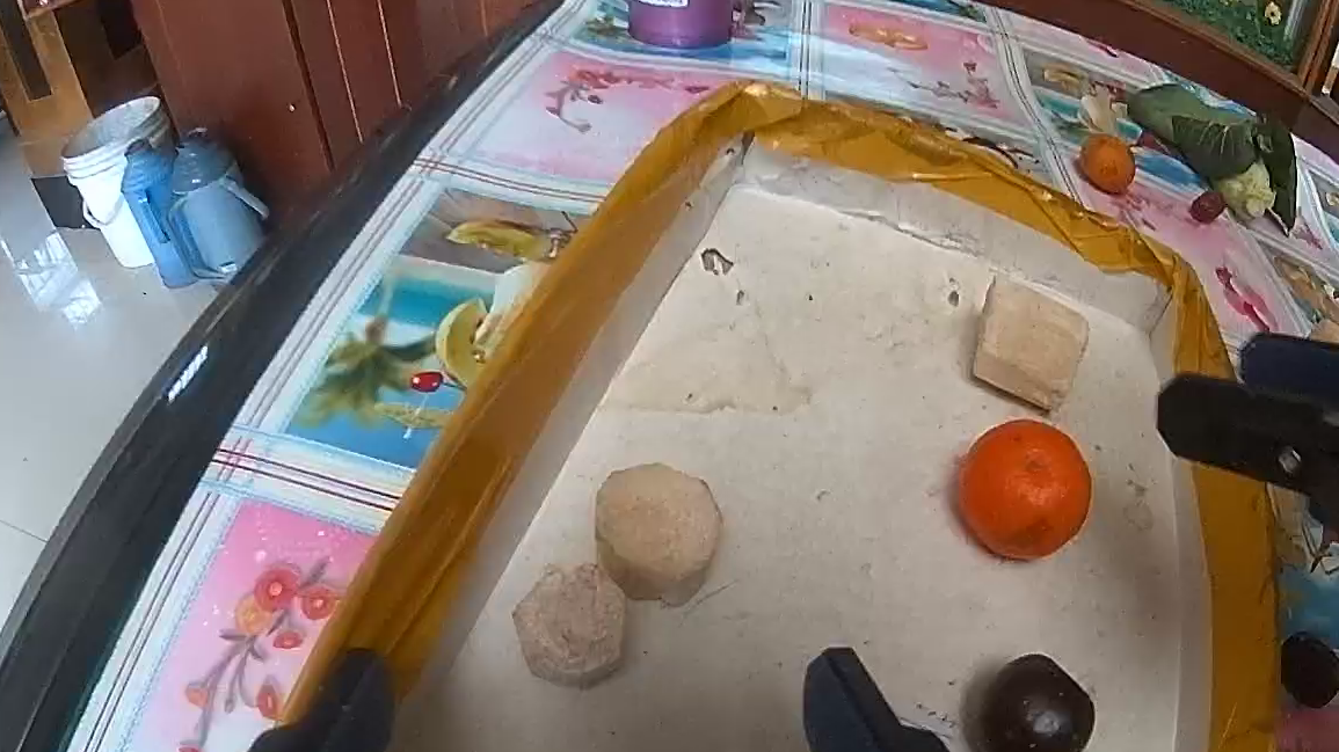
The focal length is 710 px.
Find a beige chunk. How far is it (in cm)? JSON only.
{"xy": [654, 517], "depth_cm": 15.5}
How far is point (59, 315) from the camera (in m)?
1.447
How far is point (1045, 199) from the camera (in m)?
0.201
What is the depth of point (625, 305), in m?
0.191
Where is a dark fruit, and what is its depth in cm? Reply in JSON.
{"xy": [1034, 716], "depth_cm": 12.0}
